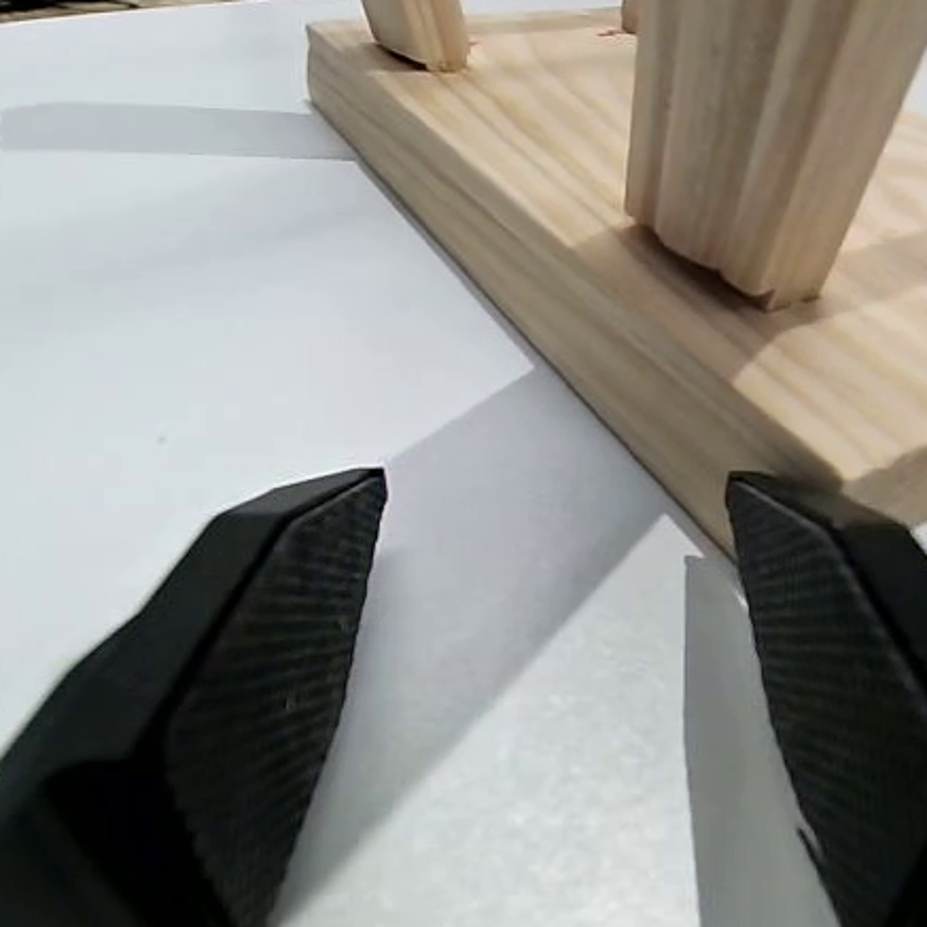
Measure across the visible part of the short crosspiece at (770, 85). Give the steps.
Real size ≈ 4.2 cm
Endpoints: (642, 32), (887, 134)
Apparent size = √((887 − 642)² + (134 − 32)²) = 265 px
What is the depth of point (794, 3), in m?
0.084
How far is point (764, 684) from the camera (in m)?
0.088
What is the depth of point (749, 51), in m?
0.091
